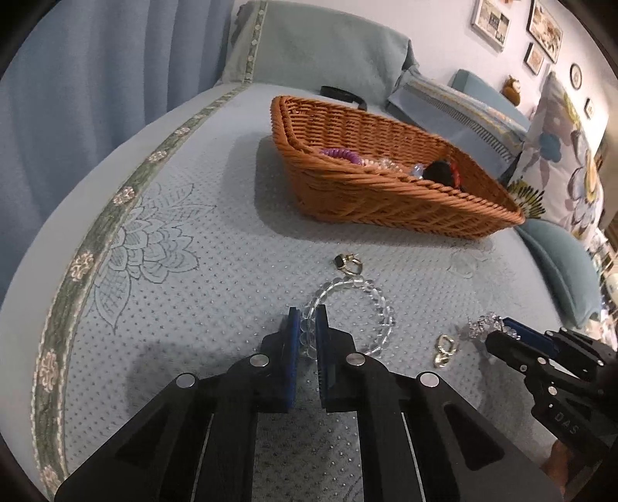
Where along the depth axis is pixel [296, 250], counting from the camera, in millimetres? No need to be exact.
165
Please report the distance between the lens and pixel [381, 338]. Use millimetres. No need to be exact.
132
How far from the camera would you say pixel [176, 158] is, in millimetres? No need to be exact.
229
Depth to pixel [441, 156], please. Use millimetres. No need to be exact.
307
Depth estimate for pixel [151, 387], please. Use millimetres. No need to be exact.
86
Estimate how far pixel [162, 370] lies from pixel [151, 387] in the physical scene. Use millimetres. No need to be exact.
12
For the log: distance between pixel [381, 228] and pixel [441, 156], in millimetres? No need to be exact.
221
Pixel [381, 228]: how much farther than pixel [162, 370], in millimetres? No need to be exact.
109
